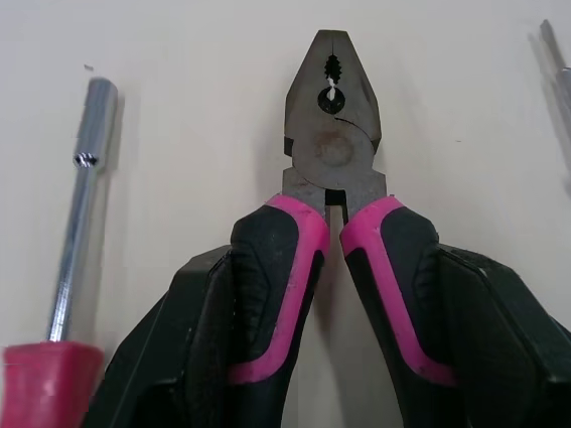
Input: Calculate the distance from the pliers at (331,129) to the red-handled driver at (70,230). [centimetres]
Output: 8.2 centimeters
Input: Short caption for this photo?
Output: Gripper holding pliers among tools
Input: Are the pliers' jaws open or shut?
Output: The pliers' jaws are shut.
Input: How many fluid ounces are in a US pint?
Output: 16 fluid ounces
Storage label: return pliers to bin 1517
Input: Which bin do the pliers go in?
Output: Bin 1517
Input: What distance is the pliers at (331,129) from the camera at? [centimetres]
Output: 11.0 centimeters
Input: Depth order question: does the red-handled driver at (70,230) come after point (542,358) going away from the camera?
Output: Yes
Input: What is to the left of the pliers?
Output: A metal-shafted driver with a pinkish-red handle is to the left of the pliers.
